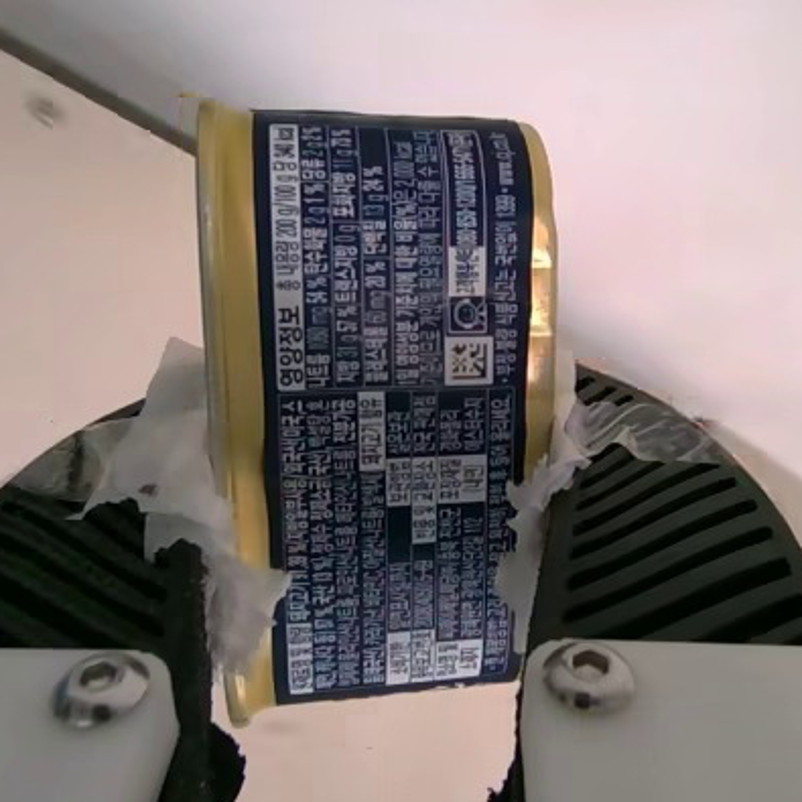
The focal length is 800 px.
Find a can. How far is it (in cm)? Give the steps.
Position in the image: (376, 248)
Endpoints: (373, 116), (394, 690)
Size in pixels = sqrt((394 - 373)^2 + (690 - 116)^2) = 574 px
Actual size: about 8.0 cm
Depth = focal length * actual size / size in pixels = 800 * 8.0 / 574 = 11.1 cm
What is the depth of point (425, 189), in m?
0.104
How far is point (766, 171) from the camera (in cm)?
51.3
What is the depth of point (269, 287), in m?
0.100
